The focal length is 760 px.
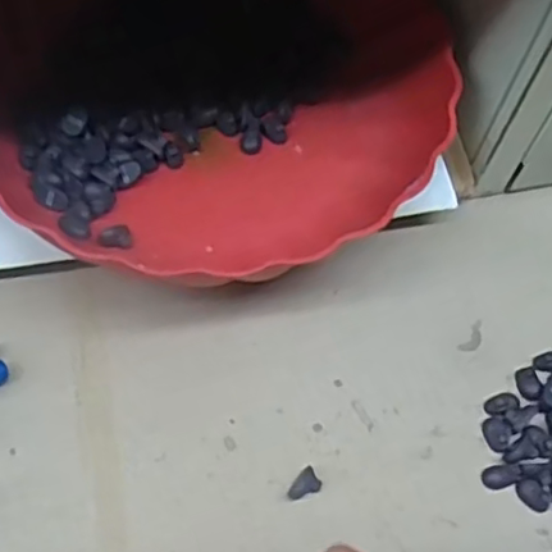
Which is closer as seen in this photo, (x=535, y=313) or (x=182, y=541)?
(x=182, y=541)

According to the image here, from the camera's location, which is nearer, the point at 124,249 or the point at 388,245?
the point at 124,249

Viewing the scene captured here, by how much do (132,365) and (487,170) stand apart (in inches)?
8.23

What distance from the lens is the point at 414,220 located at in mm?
418

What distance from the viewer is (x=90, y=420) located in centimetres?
34.2

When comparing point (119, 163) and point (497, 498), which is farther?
point (119, 163)

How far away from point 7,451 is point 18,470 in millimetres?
11

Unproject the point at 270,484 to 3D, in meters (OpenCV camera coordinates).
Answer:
(-0.002, 0.093, 0.335)

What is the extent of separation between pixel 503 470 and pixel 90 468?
0.186 m

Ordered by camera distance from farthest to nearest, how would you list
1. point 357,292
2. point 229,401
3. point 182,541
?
point 357,292, point 229,401, point 182,541

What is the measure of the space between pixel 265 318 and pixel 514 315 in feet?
0.418

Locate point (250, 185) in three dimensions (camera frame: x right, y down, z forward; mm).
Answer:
(-14, -47, 401)

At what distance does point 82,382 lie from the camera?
0.351 meters

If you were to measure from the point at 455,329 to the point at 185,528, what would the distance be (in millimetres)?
167

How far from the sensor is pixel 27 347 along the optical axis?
35.5cm

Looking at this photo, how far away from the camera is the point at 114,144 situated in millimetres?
390

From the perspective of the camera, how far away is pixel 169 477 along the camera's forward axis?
0.333 metres

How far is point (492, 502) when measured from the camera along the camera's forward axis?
34.2cm

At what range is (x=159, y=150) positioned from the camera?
39.2cm

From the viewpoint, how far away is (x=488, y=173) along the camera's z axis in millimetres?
411

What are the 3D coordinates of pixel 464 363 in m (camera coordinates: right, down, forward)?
(0.092, 0.043, 0.380)

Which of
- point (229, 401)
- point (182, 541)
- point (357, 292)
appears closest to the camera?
point (182, 541)
